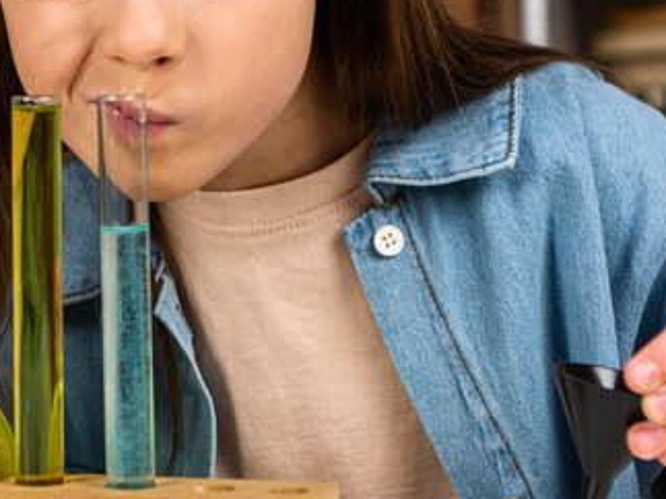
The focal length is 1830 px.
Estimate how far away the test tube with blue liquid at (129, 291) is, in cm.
75.1
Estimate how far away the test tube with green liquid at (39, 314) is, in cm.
75.7
